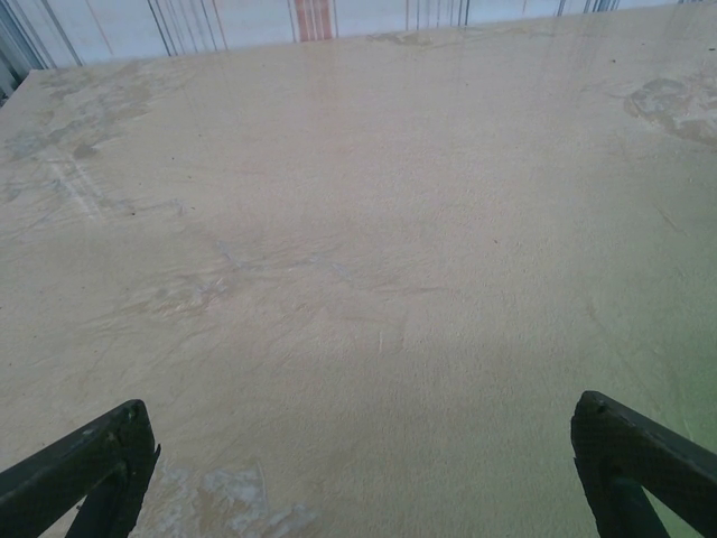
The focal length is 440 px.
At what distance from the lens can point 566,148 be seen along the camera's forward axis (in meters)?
0.257

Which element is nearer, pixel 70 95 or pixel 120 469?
pixel 120 469

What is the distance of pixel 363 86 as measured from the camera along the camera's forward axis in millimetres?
321

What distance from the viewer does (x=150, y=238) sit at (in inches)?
9.24

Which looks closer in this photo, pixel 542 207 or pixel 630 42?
pixel 542 207

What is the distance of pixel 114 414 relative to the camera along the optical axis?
87 millimetres

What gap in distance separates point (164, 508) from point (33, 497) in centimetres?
10.1

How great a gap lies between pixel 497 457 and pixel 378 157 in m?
0.178

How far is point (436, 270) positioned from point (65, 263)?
0.629 ft

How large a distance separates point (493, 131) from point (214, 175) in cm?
17.5

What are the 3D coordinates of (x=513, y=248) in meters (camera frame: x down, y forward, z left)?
(-0.009, 0.211, -0.077)

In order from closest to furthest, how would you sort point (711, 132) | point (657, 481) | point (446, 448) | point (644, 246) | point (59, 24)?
1. point (657, 481)
2. point (446, 448)
3. point (644, 246)
4. point (711, 132)
5. point (59, 24)

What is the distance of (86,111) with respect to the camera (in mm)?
329

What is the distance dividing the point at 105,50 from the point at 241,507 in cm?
43.1

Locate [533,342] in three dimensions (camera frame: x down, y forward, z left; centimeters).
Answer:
(3.1, 17.9, -7.4)

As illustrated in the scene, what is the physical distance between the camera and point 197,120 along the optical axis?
0.308 m

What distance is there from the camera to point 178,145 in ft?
0.949

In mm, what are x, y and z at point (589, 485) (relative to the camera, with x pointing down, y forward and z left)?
(43, 86, -47)

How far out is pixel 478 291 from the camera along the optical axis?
19.7 centimetres

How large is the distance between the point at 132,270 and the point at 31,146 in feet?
0.540

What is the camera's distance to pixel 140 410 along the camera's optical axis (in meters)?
0.092

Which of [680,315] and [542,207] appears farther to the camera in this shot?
[542,207]

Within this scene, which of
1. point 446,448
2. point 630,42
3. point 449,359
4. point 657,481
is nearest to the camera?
point 657,481
